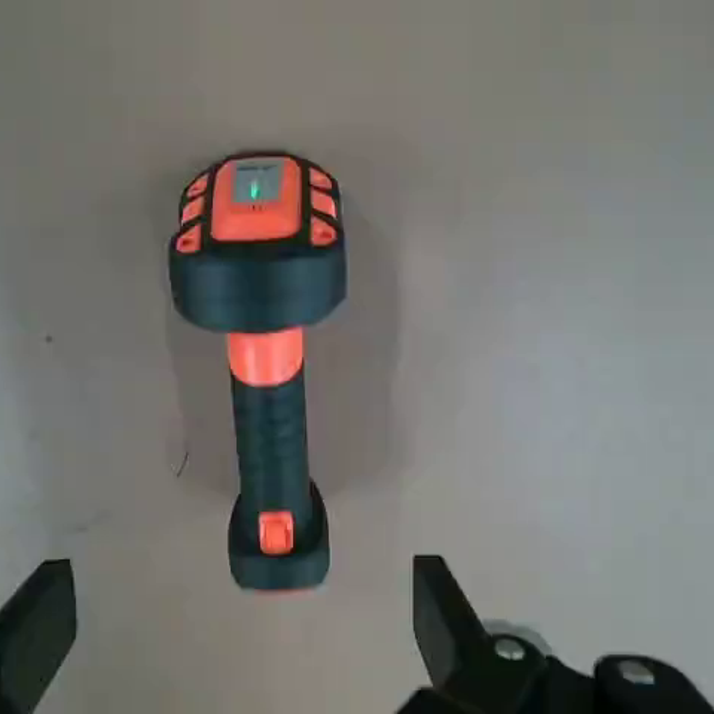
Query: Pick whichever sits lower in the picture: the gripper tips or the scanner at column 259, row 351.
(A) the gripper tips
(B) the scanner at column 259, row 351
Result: (A) the gripper tips
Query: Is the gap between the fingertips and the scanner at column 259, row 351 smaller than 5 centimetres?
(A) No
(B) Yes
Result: (A) No
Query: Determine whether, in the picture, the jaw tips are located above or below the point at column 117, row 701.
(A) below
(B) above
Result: (B) above
